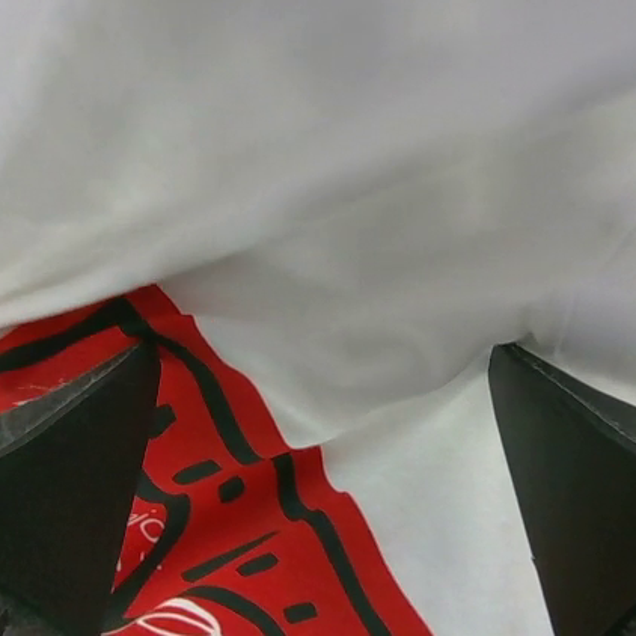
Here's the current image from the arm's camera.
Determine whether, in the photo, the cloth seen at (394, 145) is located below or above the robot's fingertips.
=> The cloth seen at (394, 145) appears above the robot's fingertips in the photo.
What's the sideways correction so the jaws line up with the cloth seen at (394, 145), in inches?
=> Should be 0.7 in to the right.
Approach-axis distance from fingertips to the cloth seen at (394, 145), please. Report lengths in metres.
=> 0.032 m from the fingertips.
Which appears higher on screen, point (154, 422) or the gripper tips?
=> In the picture, the gripper tips appear higher than point (154, 422).
